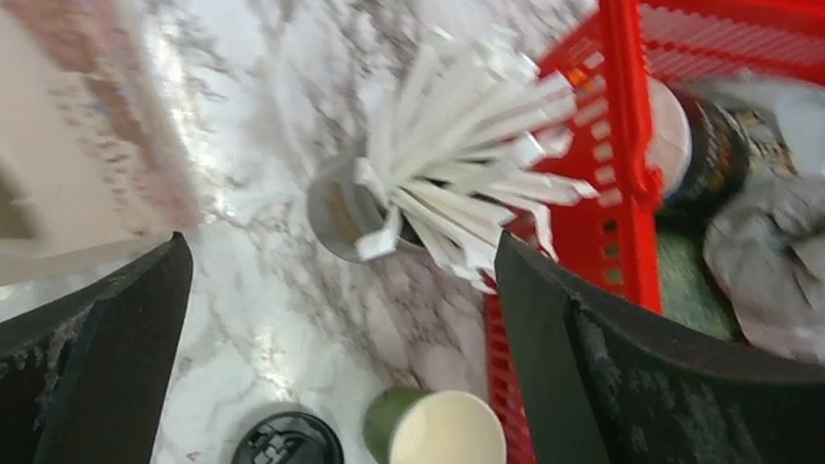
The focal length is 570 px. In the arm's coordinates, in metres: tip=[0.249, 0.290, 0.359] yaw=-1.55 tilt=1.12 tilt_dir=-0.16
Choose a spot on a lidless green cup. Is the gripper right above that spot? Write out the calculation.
Lidless green cup: pixel (437, 444)
Going straight down, the gripper lands at: (214, 289)
Gap right in the picture ≈ 0.162 m
Gap up in the picture ≈ -0.118 m
Picture right, in the arm's axes = (cos(yaw), sin(yaw)) = (cos(-1.55), sin(-1.55)) = (0.021, -1.000)
Picture up, in the arm's axes = (-sin(yaw), cos(yaw)) = (1.000, 0.021)
Move = gap right × picture right + gap up × picture up = 0.162 × (0.021, -1.000) + (-0.118) × (1.000, 0.021) = (-0.115, -0.164) m
Target = tip + move = (0.249, 0.290) + (-0.115, -0.164) = (0.134, 0.126) m
Distance to move = √((-0.115)² + (-0.164)²) = 0.200 m
Lined up (within 0.02 m)? 0.200 ≥ 0.02, so no
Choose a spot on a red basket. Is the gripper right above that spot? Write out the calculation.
Red basket: pixel (672, 21)
Going straight down, the gripper lands at: (214, 289)
Gap right in the picture ≈ 0.288 m
Gap up in the picture ≈ 0.181 m
Picture right, in the arm's axes = (cos(yaw), sin(yaw)) = (cos(-1.55), sin(-1.55)) = (0.021, -1.000)
Picture up, in the arm's axes = (-sin(yaw), cos(yaw)) = (1.000, 0.021)
Move = gap right × picture right + gap up × picture up = 0.288 × (0.021, -1.000) + 0.181 × (1.000, 0.021) = (0.187, -0.284) m
Target = tip + move = (0.249, 0.290) + (0.187, -0.284) = (0.436, 0.006) m
Distance to move = √(0.187² + (-0.284)²) = 0.340 m
Lined up (within 0.02 m)? 0.340 ≥ 0.02, so no
